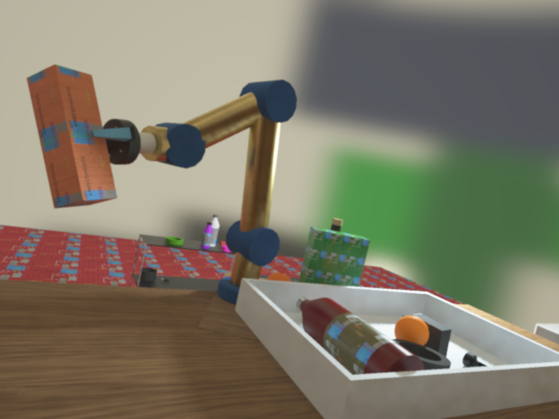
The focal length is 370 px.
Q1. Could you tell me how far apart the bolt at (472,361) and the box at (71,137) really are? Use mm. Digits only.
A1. 870

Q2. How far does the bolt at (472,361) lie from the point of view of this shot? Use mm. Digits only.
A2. 780

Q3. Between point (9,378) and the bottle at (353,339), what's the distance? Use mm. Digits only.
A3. 483

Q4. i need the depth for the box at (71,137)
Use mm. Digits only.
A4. 574

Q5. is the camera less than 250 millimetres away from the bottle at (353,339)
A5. No.

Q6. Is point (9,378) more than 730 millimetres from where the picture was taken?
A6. No.

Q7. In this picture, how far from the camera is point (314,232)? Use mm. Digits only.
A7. 1002

